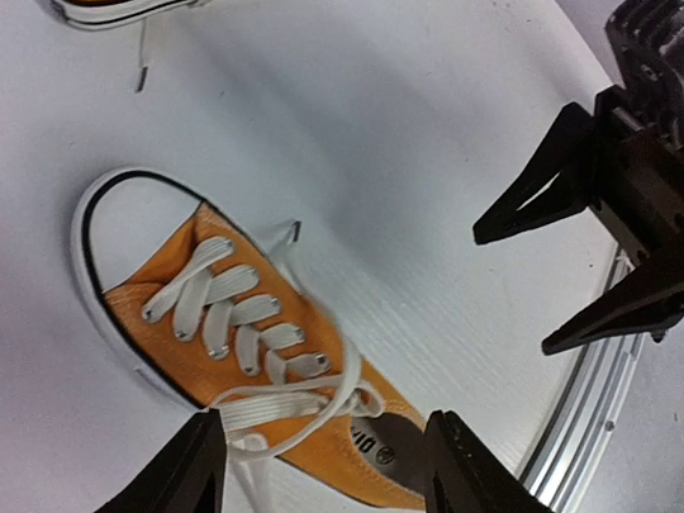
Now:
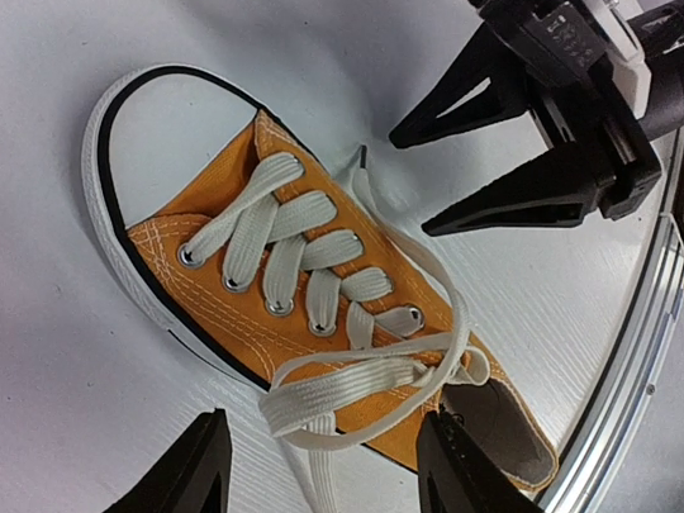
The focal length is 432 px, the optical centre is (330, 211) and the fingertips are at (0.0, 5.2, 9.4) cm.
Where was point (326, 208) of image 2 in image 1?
[250, 278]
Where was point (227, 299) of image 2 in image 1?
[177, 346]
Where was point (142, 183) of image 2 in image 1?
[114, 258]
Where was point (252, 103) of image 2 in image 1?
[197, 197]
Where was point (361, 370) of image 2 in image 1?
[270, 398]
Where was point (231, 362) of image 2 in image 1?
[183, 395]
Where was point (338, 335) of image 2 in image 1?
[262, 374]
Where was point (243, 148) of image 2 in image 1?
[187, 234]
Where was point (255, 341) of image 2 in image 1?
[200, 378]
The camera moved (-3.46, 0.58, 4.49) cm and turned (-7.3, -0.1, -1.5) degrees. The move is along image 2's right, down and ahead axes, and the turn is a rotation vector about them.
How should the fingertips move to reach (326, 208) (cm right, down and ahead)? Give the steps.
Same point in image 1: (250, 278)
Lens distortion: small
Without the rotation = (250, 278) rotated by (7.3, 0.1, 1.5) degrees = (251, 220)
Parallax in x = 251 - 326 = -75 px
Pixels from centre = 251 - 330 = -79 px
Depth = (focal length * move right - pixels from centre * move ahead) / parallax = (432 * (-3.46) - (-79) * 4.49) / (-75) = (-1494.72 - (-354.71)) / (-75) = -1140.01 / (-75) = 15.2 cm
Right of the camera = (x - centre x) * depth / focal length = (326 - 330) * 15.2 / 432 = -0.1 cm
Down from the camera = (y - centre y) * depth / focal length = (208 - 211) * 15.2 / 432 = -0.1 cm
Offset = (right, down, depth) - fingertips = (-0.1, -0.1, 15.2) - (0.0, 5.2, 9.4) = (-0.1, -5.3, 5.8) cm
If I closed now, would that point be between the fingertips? no
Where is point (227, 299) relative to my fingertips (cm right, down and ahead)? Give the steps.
Same point in image 1: (177, 346)
Lens distortion: too large to triangulate
Estimated depth ~ 14.3 cm
Right of the camera = (x - centre x) * depth / focal length = (227 - 330) * 14.3 / 432 = -3.4 cm
Down from the camera = (y - centre y) * depth / focal length = (299 - 211) * 14.3 / 432 = 2.9 cm
Offset = (right, down, depth) - fingertips = (-3.4, 2.9, 14.3) - (0.0, 5.2, 9.4) = (-3.4, -2.3, 4.9) cm
If I closed now, would that point be between the fingertips? no
